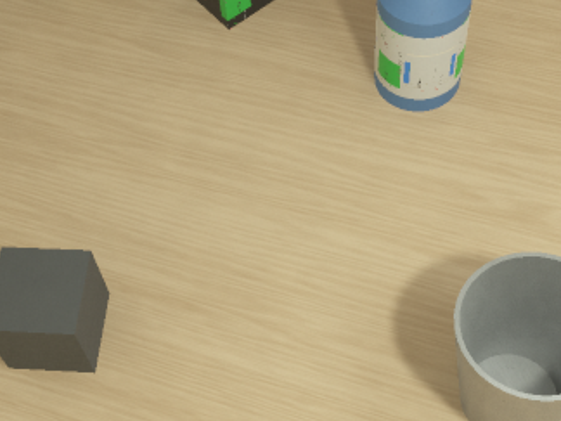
what depth is the bottle seen at (421,25) at
=> 27.7 inches.
So which is further, pixel (309,103) or the cube seen at (47,309)?
=> Pixel (309,103).
Depth order question: does pixel (231,14) come after pixel (265,283) going away from the camera? Reply YES or NO.
=> YES.
Determine whether pixel (42,210) is located at a distance greater than 40 inches from the camera. Reply YES or NO.
=> NO.
